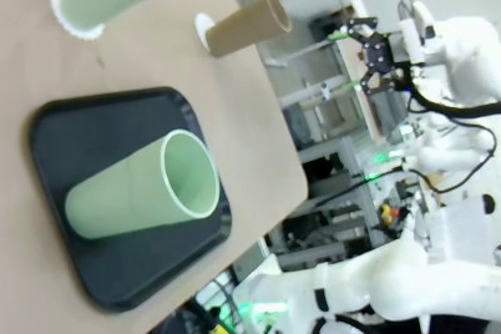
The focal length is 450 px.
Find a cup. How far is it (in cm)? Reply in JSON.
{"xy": [163, 183], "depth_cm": 39.4}
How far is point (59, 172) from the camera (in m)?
0.51
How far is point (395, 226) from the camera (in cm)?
225.2
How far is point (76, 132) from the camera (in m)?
0.54
